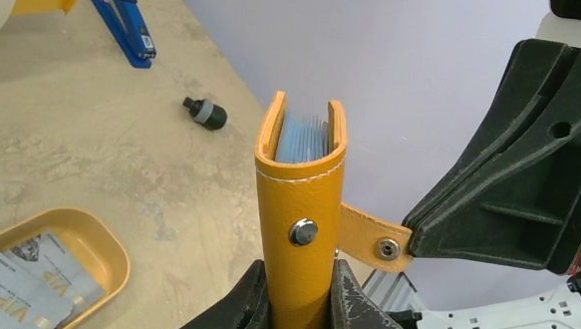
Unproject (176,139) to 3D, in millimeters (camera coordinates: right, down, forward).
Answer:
(-163, -36, 643)

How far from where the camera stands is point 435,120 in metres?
0.703

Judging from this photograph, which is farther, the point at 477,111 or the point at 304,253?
the point at 477,111

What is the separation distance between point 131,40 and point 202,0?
258 mm

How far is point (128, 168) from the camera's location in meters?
0.556

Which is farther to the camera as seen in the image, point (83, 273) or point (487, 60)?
point (487, 60)

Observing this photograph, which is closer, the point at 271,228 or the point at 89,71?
the point at 271,228

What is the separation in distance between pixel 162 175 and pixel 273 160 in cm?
51.2

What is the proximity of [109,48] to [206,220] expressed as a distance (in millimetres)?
294

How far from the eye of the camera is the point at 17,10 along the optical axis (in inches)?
17.65

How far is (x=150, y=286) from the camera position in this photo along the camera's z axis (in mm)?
485

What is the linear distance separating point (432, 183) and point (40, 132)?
22.75 inches

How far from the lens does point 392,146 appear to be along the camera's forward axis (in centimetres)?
75.2

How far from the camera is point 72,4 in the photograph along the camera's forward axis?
490mm

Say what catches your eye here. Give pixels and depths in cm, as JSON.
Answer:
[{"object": "tray", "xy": [113, 252], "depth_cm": 44.9}, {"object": "stiff card holder", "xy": [301, 202], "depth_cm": 9.3}]

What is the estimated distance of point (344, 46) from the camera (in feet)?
2.464

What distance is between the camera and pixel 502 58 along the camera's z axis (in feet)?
2.069

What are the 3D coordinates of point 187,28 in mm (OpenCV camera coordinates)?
(-186, -247, 822)
